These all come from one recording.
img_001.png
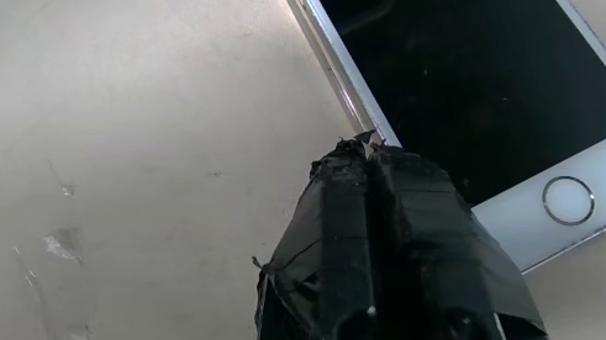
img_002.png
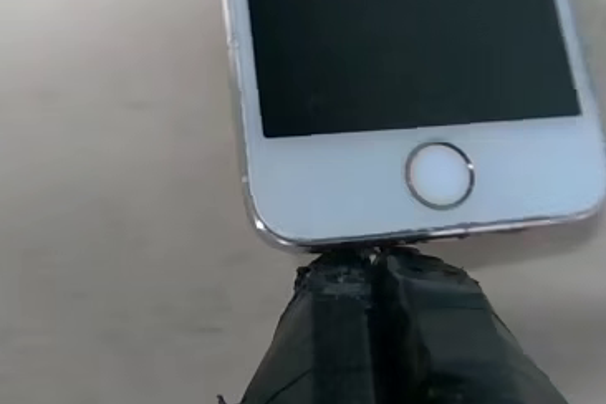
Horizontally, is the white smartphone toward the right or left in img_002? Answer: right
